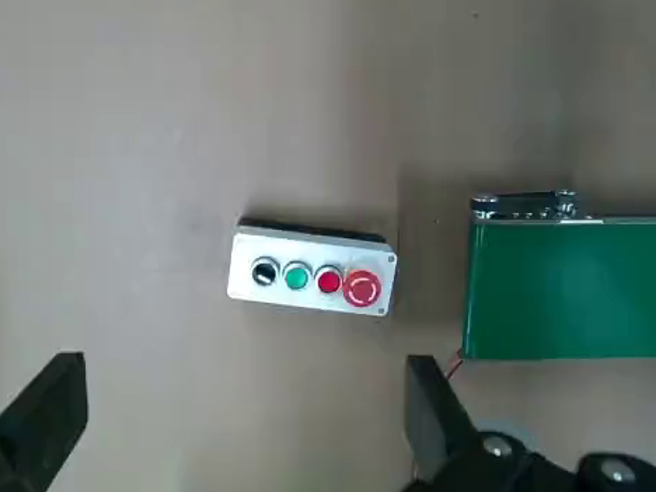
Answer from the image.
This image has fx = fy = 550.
<question>Does the red button near [362, 285] lie on the left-hand or right-hand side of the gripper?
a: left
b: right</question>
<answer>b</answer>
<question>Which way should I jog the tool to line it up with the green button near [296, 278], left or right?
a: left
b: right</question>
<answer>b</answer>
<question>Along the gripper's pointing direction, would the green button near [296, 278] lie beyond a 200mm advance?
a: No
b: Yes</question>
<answer>b</answer>
